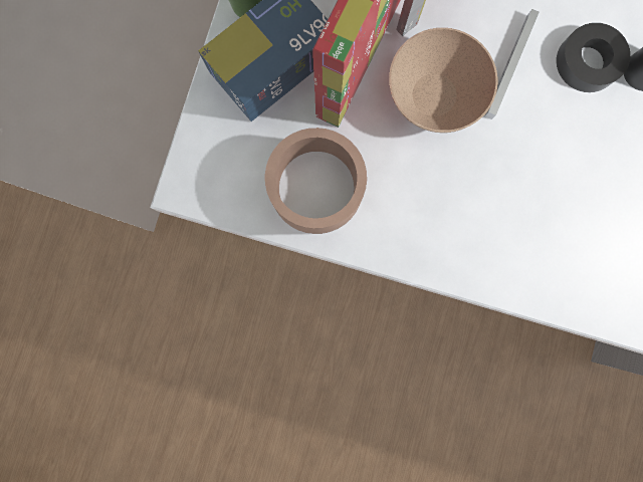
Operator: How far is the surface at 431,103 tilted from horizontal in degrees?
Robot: 0 degrees.
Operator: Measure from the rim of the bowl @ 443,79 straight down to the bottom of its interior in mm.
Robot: 39 mm.
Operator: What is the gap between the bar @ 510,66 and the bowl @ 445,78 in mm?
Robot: 15 mm.
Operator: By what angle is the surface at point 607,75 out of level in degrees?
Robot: 0 degrees.
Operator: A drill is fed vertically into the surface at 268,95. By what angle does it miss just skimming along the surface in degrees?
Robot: 0 degrees.
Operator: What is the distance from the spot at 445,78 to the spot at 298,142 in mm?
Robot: 174 mm.
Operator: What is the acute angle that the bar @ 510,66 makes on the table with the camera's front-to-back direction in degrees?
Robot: 26 degrees.
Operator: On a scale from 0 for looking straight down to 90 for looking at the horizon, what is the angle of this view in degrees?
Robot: 6 degrees.
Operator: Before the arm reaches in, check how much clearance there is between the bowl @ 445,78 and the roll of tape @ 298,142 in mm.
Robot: 56 mm.
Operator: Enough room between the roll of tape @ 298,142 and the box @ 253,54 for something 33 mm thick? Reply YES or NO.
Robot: YES.
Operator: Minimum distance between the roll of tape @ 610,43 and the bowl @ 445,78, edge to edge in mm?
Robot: 82 mm.
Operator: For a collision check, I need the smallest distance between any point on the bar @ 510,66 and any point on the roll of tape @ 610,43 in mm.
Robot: 35 mm.
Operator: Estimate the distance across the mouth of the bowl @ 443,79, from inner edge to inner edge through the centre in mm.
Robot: 100 mm.
